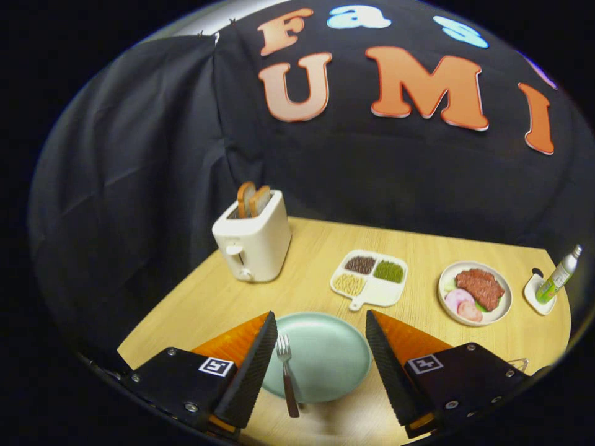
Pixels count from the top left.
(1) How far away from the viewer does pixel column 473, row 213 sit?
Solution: 17 inches
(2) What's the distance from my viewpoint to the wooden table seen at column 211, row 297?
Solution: 18 inches
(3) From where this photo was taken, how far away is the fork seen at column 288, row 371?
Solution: 10 inches
